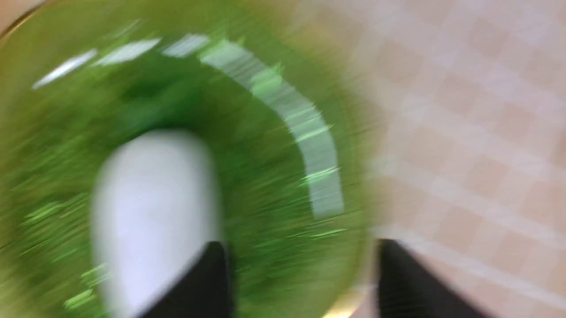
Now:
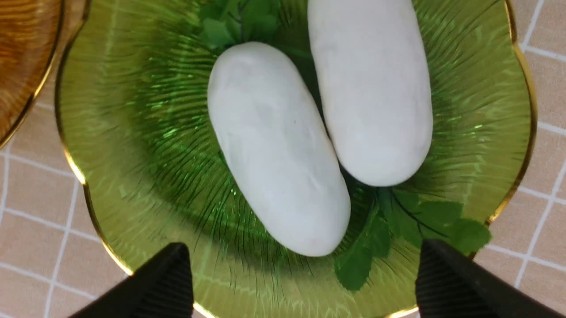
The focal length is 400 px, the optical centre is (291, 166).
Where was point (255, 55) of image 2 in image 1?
[141, 152]
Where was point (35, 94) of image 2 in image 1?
out of view
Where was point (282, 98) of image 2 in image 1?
[163, 197]
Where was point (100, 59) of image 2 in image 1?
out of view
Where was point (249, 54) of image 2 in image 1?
[135, 150]
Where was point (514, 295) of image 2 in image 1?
on the gripper
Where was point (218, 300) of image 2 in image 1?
out of view
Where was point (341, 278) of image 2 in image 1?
out of view
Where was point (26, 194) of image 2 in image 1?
out of view
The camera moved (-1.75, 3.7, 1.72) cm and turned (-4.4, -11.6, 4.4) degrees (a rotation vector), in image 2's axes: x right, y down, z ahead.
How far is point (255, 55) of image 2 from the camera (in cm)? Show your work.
In image 1: (141, 152)
Lens distortion: small
Without the rotation = (141, 152) rotated by (4.4, 11.6, -4.4) degrees = (226, 131)
Shift in y = 131 − 55 = 76 px
Pixels from centre = 131 − 166 = -35 px
Depth = (focal length × move down − pixels from centre × move ahead) / shift = (400 × 3.7 − (-35) × 1.72) / 76 = (1480 − (-60.2)) / 76 = 1540.2 / 76 = 20.3 cm
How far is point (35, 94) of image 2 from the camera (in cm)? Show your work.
In image 1: out of view, so can't triangulate
Depth ≈ 24.2 cm
